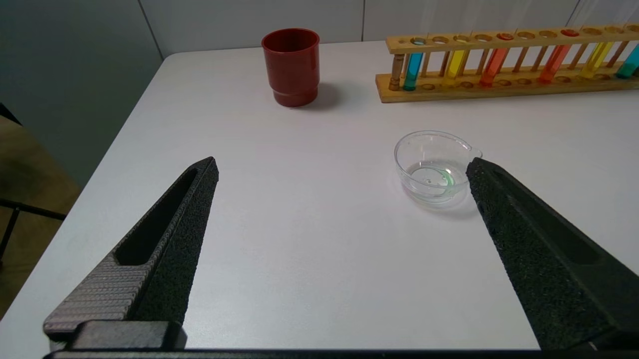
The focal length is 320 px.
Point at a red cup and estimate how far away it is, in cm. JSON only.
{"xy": [291, 55], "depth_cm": 42.7}
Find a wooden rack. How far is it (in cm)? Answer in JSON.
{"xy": [515, 83], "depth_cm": 48.2}
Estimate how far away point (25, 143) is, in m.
1.817
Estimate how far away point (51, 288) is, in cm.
31.1
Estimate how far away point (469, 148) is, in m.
0.358
